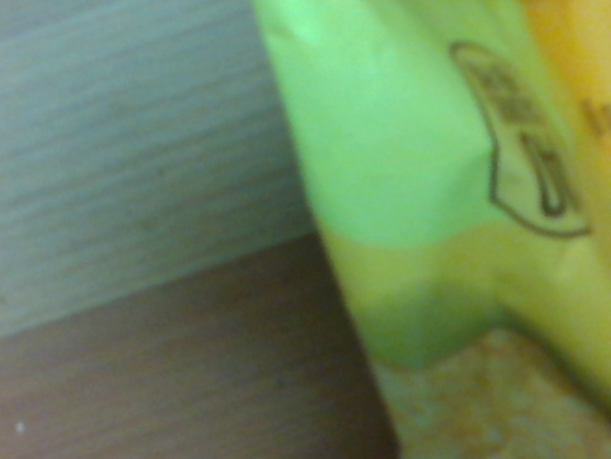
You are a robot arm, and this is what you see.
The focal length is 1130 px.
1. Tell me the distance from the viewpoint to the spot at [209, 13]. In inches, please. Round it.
About 6 in.
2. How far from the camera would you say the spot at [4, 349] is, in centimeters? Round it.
About 15 cm.
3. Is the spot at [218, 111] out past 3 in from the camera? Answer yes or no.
Yes.
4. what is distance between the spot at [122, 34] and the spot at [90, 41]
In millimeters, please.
About 4 mm.
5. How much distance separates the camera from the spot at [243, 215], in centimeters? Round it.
About 15 cm.
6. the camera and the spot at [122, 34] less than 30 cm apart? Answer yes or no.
Yes.
